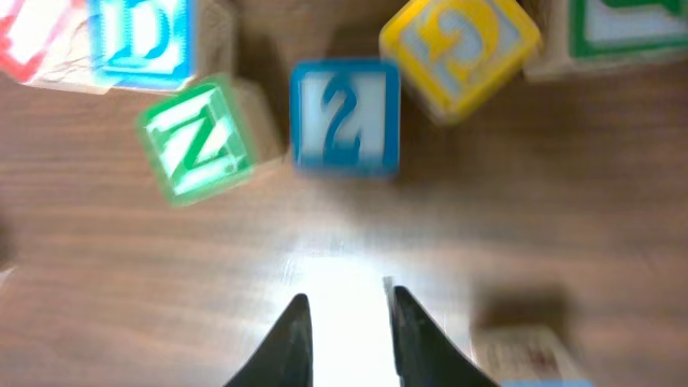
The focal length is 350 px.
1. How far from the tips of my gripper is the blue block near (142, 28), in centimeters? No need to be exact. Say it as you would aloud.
ten centimetres
